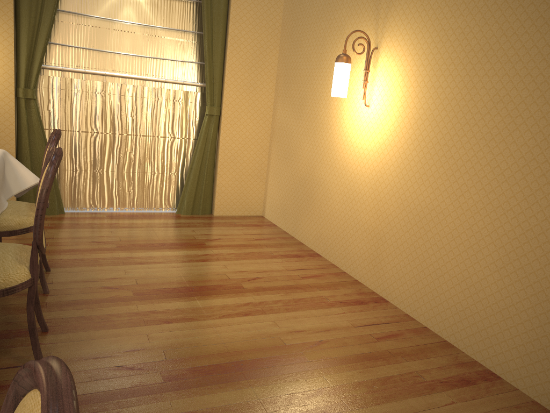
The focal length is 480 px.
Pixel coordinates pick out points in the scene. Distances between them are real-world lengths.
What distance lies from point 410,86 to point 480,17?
2.00ft

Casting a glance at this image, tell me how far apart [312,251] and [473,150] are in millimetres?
1889

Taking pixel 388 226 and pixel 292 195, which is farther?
pixel 292 195

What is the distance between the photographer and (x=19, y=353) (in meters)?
2.19

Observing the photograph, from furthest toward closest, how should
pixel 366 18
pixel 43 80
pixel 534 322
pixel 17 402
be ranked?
pixel 43 80 → pixel 366 18 → pixel 534 322 → pixel 17 402

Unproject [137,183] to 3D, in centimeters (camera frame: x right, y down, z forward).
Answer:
(-140, -24, 482)

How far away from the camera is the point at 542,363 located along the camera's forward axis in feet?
7.31

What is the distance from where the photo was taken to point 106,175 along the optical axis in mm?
4689

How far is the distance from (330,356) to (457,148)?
1.36 metres

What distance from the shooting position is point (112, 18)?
443 cm

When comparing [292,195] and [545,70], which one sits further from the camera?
[292,195]

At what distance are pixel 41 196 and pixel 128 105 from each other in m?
2.93

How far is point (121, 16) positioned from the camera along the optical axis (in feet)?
14.6

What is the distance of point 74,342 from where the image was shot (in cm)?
233

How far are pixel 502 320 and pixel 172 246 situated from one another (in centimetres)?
251

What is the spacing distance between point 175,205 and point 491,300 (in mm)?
3390

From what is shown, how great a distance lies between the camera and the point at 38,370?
512mm

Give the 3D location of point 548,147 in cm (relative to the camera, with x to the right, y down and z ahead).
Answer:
(127, -28, 221)

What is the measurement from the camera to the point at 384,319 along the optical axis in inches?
117

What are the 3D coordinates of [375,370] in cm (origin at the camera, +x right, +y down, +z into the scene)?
(50, 82, 237)

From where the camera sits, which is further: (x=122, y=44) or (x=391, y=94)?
(x=122, y=44)

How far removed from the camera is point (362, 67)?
11.7 ft

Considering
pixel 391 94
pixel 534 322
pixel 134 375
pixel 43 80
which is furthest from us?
pixel 43 80
